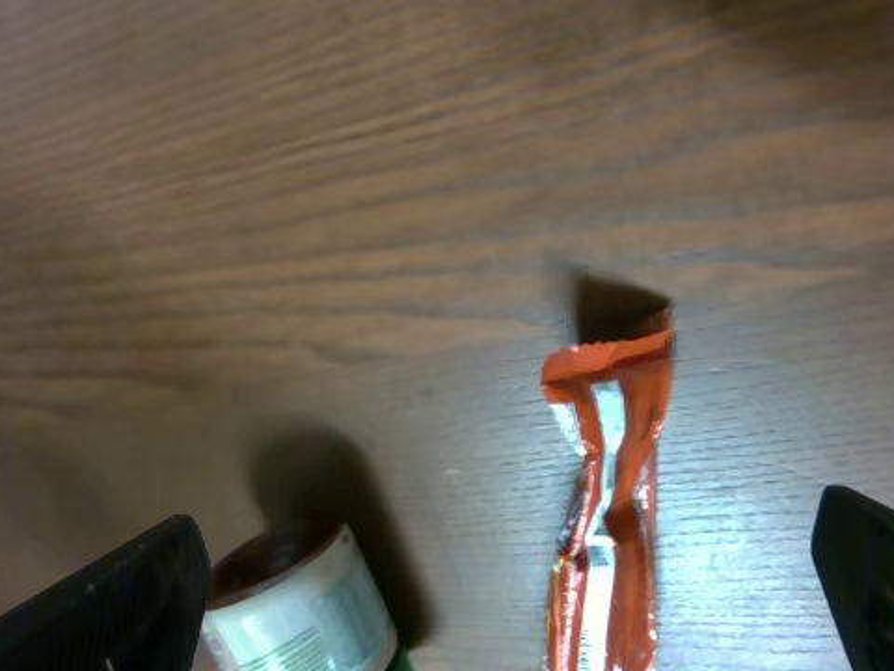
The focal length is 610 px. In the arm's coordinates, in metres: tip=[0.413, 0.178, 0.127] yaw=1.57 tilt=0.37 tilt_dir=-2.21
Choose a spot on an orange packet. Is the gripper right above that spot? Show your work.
Orange packet: at (604, 379)
Spot straight below the gripper: (598, 366)
Error right in the image ≈ 0.002 m
Error up in the image ≈ -0.004 m
Image right, in the arm's axes = (cos(yaw), sin(yaw)) = (cos(1.57), sin(1.57)) = (0.001, 1.000)
Image up, in the arm's axes = (-sin(yaw), cos(yaw)) = (-1.000, 0.001)
Move = error right · image right + error up · image up = 0.002 · (0.001, 1.000) + (-0.004) · (-1.000, 0.001) = (0.004, 0.002) m
Target = tip + move = (0.413, 0.178) + (0.004, 0.002) = (0.417, 0.180) m
Length of the move = √(0.004² + 0.002²) = 0.004 m
Lined up (within 0.02 m)? 0.004 < 0.02, so yes
